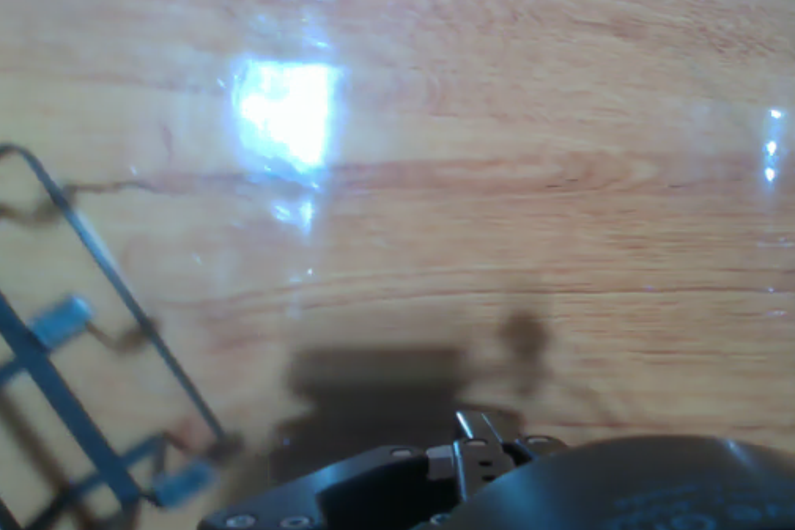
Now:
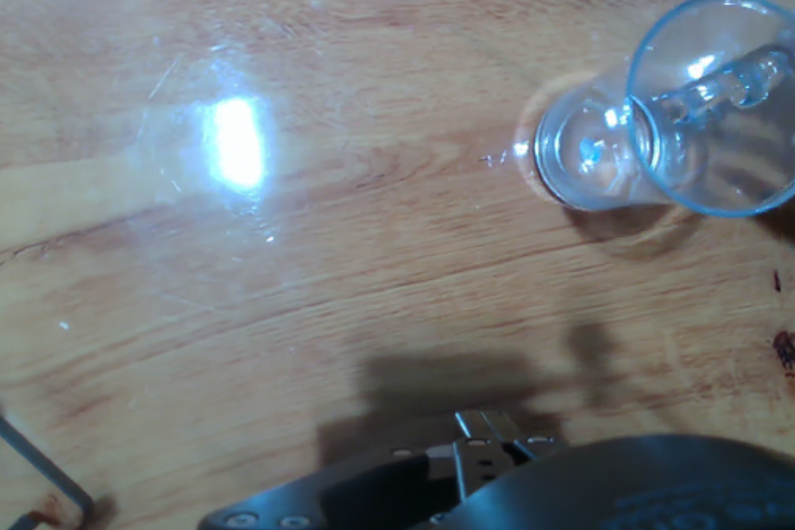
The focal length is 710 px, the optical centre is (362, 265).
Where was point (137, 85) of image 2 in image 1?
[361, 41]
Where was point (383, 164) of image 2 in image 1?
[577, 170]
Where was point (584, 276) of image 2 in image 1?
[744, 322]
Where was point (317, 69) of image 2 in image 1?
[535, 63]
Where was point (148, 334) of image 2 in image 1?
[316, 285]
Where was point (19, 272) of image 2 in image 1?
[208, 198]
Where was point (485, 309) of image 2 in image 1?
[641, 333]
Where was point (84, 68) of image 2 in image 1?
[315, 13]
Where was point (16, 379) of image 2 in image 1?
[182, 301]
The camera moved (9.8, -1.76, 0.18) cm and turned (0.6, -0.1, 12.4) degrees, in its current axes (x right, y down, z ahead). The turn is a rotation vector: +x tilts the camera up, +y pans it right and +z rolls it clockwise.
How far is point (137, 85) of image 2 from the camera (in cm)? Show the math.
In image 1: (361, 41)
Lens distortion: small
Without the rotation = (361, 41) rotated by (-0.6, 0.1, -12.4) degrees = (315, 54)
Shift in x = 315 - 137 = 178 px
Pixels from centre = 315 - 362 = -47 px
Depth = (focal length · move right - pixels from centre · move ahead) / shift = (710 · 9.8 - (-47) · 0.18) / 178 = (6958 - (-8.46)) / 178 = 6966.46 / 178 = 39.1 cm
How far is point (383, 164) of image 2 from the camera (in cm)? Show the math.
In image 1: (577, 170)
Lens distortion: small
Without the rotation = (577, 170) rotated by (-0.6, 0.1, -12.4) degrees = (553, 133)
Shift in x = 553 - 383 = 170 px
Pixels from centre = 553 - 362 = 191 px
Depth = (focal length · move right - pixels from centre · move ahead) / shift = (710 · 9.8 - 191 · 0.18) / 170 = (6958 - 34.38) / 170 = 6923.62 / 170 = 40.7 cm
